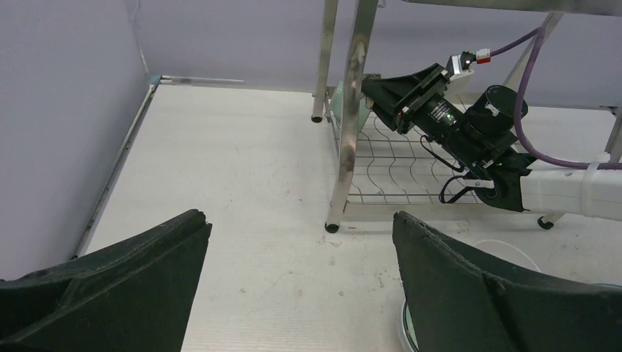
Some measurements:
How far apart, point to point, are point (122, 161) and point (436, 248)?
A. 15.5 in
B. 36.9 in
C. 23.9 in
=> C. 23.9 in
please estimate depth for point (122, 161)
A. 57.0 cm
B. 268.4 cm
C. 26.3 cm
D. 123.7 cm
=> A. 57.0 cm
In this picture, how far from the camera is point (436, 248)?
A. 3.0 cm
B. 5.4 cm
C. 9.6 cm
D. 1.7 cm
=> C. 9.6 cm
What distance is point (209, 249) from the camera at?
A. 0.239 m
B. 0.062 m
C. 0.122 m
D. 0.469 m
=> D. 0.469 m
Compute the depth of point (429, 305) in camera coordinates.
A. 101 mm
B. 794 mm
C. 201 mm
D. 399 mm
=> A. 101 mm
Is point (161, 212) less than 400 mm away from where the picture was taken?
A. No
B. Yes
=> A. No
